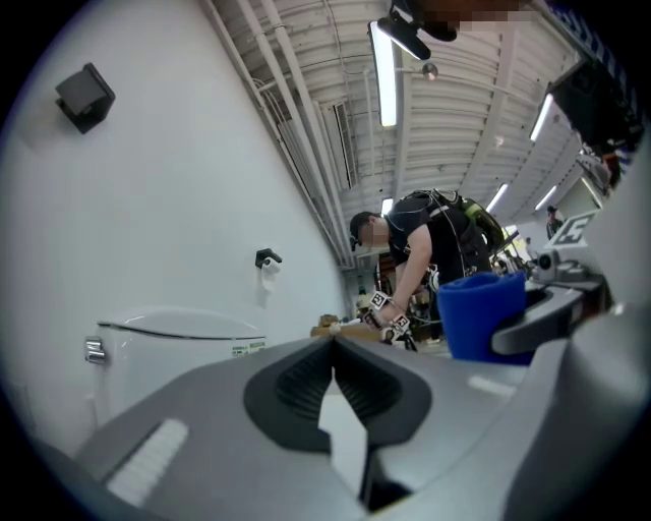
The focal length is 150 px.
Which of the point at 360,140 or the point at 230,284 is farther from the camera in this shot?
the point at 360,140

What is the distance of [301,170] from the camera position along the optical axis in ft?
6.344

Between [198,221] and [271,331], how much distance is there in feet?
2.445

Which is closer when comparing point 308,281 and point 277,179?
point 277,179

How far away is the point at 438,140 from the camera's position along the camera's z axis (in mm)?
1771

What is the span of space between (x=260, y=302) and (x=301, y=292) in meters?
0.674

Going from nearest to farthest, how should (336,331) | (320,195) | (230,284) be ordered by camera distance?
(230,284) < (336,331) < (320,195)

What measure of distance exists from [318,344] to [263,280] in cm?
86.1

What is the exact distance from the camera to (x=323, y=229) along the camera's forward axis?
304.0 centimetres

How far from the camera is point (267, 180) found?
1.208 m

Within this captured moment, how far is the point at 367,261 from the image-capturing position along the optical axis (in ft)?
13.447

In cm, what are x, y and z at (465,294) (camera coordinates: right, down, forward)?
(10.9, 2.8, 9.6)

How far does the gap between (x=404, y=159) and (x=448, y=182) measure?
1442 mm

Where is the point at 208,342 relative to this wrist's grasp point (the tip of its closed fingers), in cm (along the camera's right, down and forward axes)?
(-23.5, 10.5, 11.6)

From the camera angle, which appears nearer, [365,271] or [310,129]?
[310,129]

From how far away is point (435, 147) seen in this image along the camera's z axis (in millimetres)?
1881

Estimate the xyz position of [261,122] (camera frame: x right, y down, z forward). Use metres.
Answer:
(-0.678, -1.405, 1.190)

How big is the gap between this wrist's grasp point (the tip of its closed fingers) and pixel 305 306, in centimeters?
151.9

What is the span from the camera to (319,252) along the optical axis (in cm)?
262.3

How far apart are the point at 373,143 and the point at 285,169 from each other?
1243 millimetres

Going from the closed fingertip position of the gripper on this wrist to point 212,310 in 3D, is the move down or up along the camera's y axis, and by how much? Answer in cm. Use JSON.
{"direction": "down", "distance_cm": 16.1}

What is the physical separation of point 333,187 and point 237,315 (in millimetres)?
2117

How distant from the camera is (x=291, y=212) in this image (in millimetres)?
1679

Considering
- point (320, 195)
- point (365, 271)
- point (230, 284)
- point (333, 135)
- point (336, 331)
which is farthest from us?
point (365, 271)

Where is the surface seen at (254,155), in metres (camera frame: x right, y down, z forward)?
(-0.601, -0.856, 1.047)

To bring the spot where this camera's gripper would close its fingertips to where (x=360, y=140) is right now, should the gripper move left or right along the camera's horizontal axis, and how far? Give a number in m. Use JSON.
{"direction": "right", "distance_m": 0.457}

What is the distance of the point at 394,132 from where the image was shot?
1.754m
